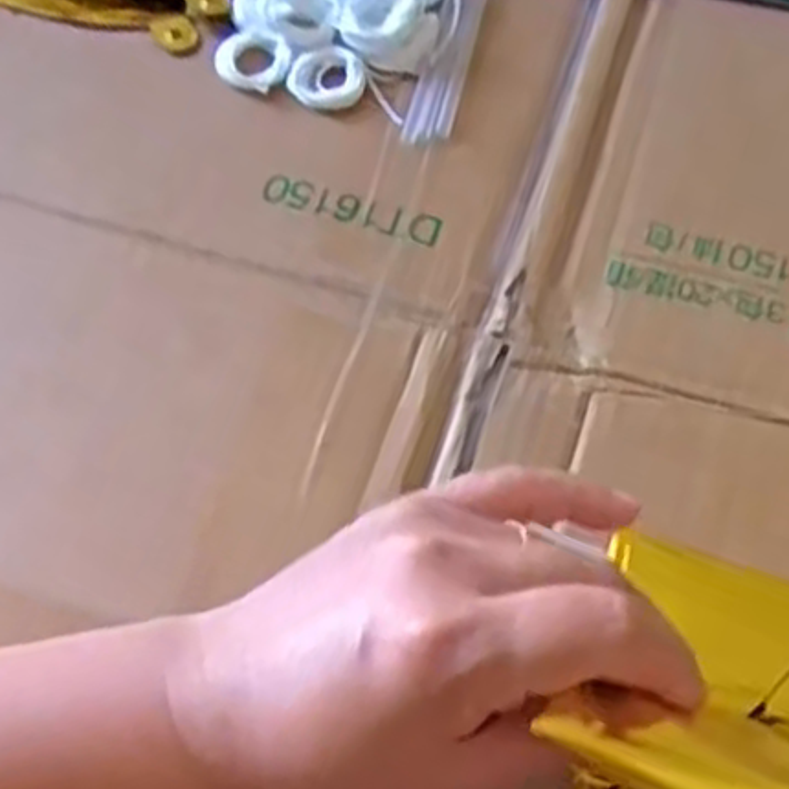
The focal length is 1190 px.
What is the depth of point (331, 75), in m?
0.426
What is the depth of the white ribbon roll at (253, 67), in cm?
43.4
